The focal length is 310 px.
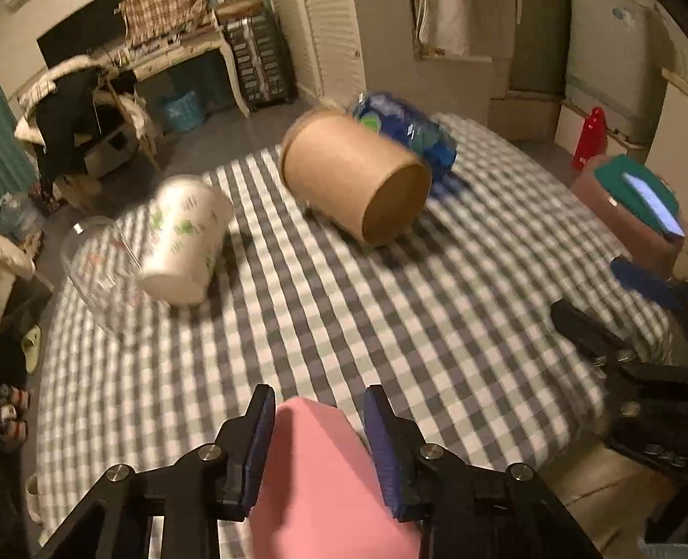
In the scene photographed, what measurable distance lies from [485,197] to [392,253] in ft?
0.387

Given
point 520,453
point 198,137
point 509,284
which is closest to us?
point 520,453

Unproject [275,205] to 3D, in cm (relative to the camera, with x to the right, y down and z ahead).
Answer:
(-6.2, -7.0, 28.2)

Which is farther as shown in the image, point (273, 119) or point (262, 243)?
point (273, 119)

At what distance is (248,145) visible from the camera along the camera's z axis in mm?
1539

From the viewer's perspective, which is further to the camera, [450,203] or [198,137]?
[198,137]

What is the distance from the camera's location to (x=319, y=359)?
0.181 m

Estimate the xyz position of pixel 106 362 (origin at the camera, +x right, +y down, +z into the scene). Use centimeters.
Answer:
(-19.2, 6.3, 19.3)

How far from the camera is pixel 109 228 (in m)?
0.220

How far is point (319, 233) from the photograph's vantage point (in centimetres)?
25.0

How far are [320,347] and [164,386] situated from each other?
0.369 ft

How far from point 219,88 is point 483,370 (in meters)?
2.457

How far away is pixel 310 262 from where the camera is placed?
0.756ft

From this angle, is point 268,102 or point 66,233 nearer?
point 66,233

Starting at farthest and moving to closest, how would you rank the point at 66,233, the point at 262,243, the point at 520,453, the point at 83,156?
the point at 66,233 → the point at 83,156 → the point at 262,243 → the point at 520,453

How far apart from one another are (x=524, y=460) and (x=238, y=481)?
0.152m

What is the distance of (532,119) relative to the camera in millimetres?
1275

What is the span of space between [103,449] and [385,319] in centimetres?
22.2

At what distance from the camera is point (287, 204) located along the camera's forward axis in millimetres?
281

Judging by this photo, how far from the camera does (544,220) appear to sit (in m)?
0.238

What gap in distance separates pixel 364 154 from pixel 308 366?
138 millimetres

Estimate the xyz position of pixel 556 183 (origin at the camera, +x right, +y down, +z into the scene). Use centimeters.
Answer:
(23.6, -11.3, 27.5)

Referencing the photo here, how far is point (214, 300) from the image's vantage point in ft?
0.722
